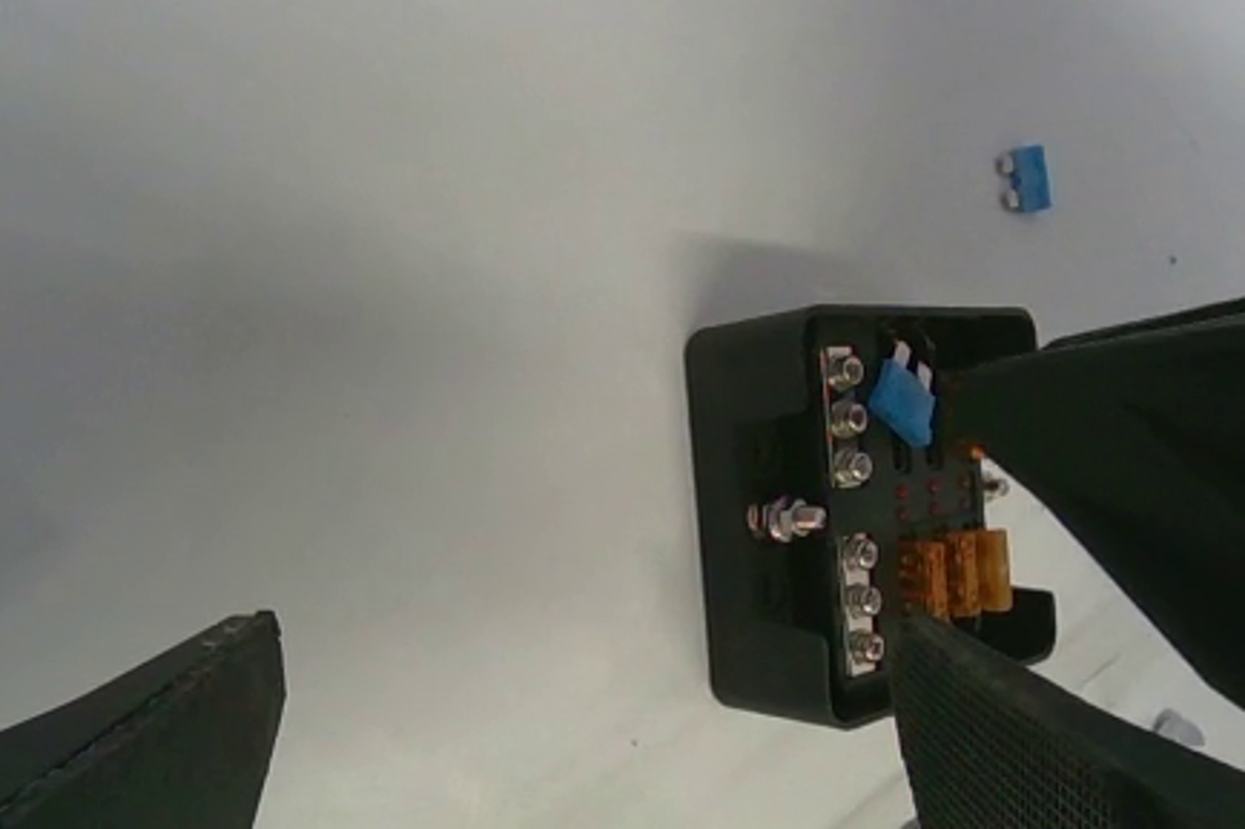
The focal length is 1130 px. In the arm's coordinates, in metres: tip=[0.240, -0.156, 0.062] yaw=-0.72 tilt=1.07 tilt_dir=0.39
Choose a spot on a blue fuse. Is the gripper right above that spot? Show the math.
Blue fuse: at (902, 400)
Where the gripper would land: (344, 604)
Gap right in the picture ≈ 0.116 m
Gap up in the picture ≈ 0.041 m
Picture right, in the arm's axes = (cos(yaw), sin(yaw)) = (cos(-0.72), sin(-0.72)) = (0.752, -0.659)
Picture up, in the arm's axes = (-sin(yaw), cos(yaw)) = (0.659, 0.752)
Move = gap right · picture right + gap up · picture up = 0.116 · (0.752, -0.659) + 0.041 · (0.659, 0.752) = (0.114, -0.046) m
New position = tip + move = (0.240, -0.156) + (0.114, -0.046) = (0.354, -0.202) m
Distance to move = √(0.114² + (-0.046)²) = 0.123 m
Lined up (within 0.02 m)? 0.123 ≥ 0.02, so no
